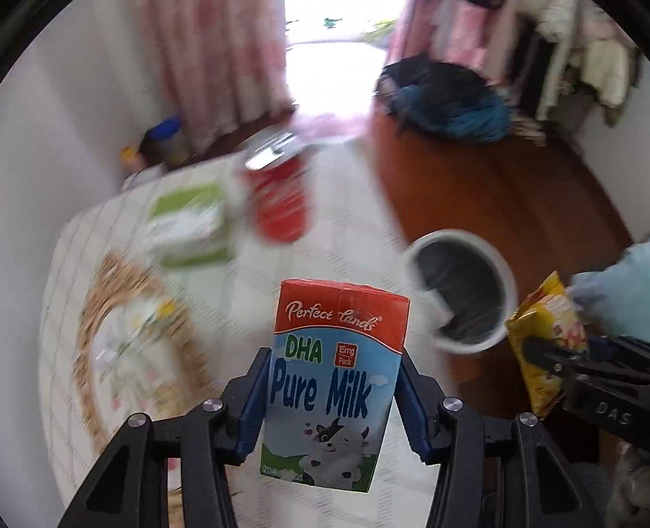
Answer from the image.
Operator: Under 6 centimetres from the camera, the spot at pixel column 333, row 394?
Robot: no
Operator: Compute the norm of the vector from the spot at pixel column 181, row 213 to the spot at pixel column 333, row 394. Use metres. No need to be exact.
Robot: 0.25
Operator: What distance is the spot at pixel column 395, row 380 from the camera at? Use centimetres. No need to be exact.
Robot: 9
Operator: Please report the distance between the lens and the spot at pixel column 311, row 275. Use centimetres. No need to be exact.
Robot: 28
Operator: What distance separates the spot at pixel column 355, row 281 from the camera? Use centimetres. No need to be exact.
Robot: 28
